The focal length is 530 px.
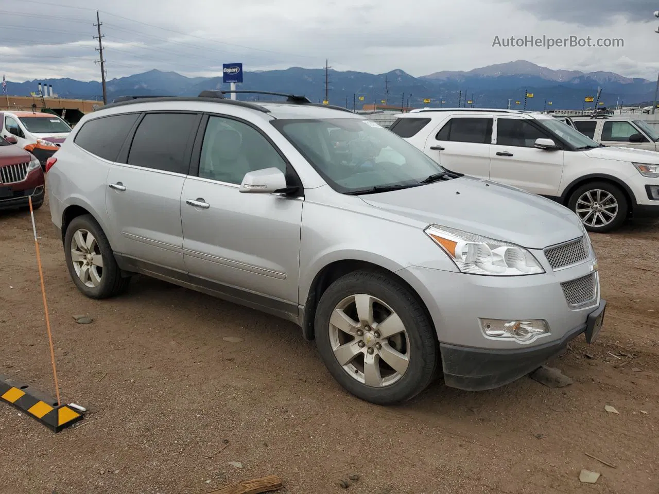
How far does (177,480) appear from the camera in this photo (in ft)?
8.50

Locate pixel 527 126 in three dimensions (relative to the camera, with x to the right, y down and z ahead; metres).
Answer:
(3.21, -1.96, 8.57)

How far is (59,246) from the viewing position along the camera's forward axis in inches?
288

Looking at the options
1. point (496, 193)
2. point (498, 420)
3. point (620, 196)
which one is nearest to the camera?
point (498, 420)

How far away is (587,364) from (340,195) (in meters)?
2.18

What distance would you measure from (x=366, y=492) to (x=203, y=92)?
10.6ft

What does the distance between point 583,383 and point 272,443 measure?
2.11 metres

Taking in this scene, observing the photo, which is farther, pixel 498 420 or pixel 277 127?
pixel 277 127

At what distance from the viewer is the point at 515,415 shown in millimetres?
3180

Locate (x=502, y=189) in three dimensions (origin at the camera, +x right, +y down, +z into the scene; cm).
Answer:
(129, -43, 393)

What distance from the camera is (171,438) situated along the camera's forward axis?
292 cm

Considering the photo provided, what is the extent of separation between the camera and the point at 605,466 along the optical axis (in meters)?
2.69

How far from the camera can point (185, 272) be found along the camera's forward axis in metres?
4.20

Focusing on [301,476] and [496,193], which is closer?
[301,476]

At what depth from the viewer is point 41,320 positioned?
4.65m

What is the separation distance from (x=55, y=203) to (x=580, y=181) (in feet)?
23.7

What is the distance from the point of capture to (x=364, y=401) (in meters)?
3.29

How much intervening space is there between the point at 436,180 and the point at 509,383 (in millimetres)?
1553

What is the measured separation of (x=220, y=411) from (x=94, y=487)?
32.3 inches

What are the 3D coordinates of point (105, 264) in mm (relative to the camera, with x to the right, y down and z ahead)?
(-2045, 158, 4836)

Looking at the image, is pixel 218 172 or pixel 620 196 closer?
pixel 218 172

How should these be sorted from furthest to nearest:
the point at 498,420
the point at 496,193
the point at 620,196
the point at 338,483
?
the point at 620,196
the point at 496,193
the point at 498,420
the point at 338,483

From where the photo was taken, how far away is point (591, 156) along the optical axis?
8062 mm
